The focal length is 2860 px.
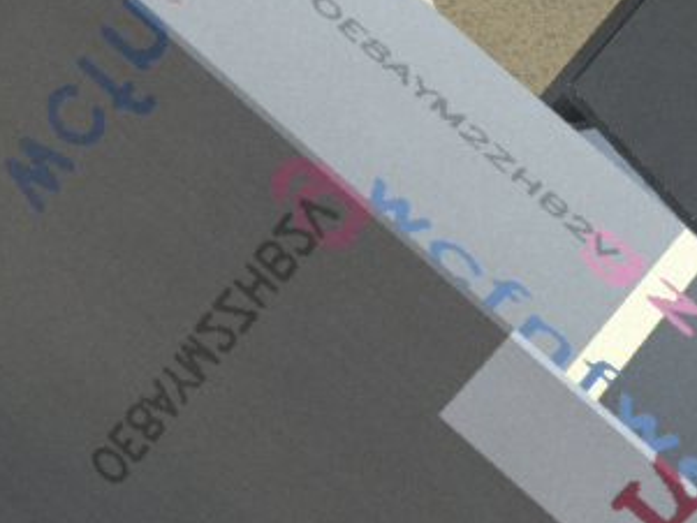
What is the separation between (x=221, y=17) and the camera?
0.384 m

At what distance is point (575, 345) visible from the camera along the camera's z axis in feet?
1.234

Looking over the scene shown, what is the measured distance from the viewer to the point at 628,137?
191.8 centimetres

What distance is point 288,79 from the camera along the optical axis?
38.2cm

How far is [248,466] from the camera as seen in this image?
39.0 cm

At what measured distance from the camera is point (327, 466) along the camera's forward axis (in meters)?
0.385

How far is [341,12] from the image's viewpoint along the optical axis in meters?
0.406
